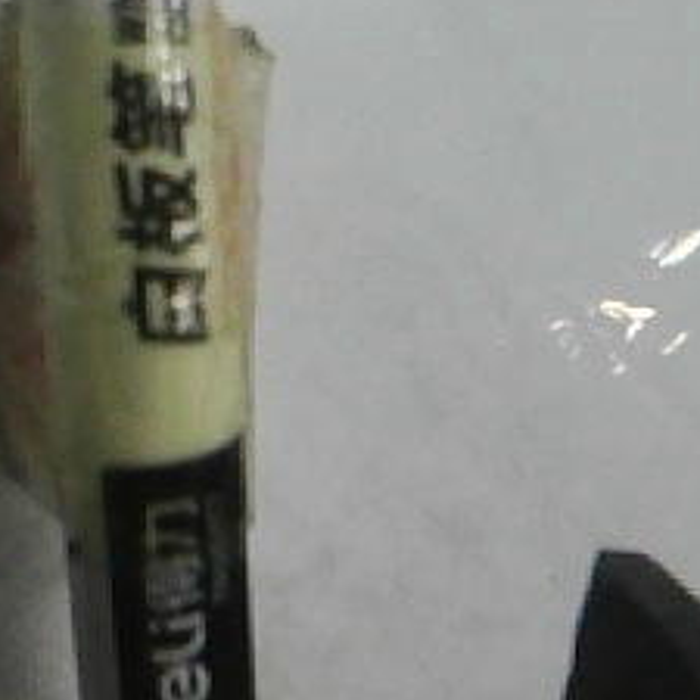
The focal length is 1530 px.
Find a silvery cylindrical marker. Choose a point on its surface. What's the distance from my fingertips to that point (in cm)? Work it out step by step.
Where the fingertips would meet: pixel (236, 654), depth ~ 11.6 cm
Silvery cylindrical marker: pixel (126, 48), depth ~ 10.0 cm
Ahead = object depth - fingertip depth = 10.0 - 11.6 = -1.6 cm
Right of the fingertips ~ -0.7 cm
Down from the fingertips ~ -4.4 cm
Distance = sqrt(ahead**2 + right**2 + down**2) = sqrt((-1.6)**2 + (-0.7)**2 + (-4.4)**2) = 4.7 cm
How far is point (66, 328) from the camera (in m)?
0.106
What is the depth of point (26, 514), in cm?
12.9
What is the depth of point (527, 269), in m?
0.157
